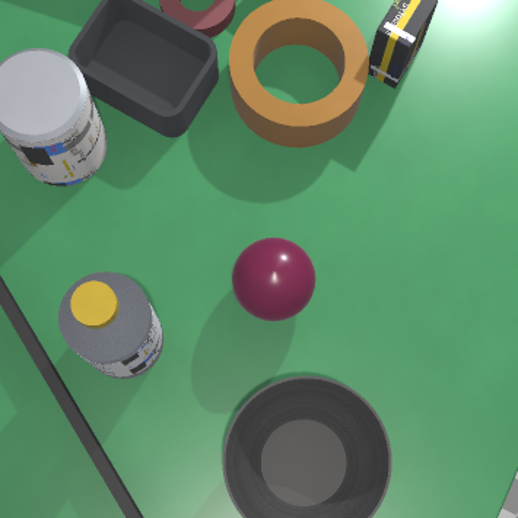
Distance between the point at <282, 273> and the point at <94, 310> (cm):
15.9 cm
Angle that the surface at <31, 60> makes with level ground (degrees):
0°
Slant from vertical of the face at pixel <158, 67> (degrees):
90°
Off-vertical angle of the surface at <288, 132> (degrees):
1°
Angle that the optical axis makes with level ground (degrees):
76°
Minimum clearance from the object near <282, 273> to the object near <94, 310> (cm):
6.3 cm
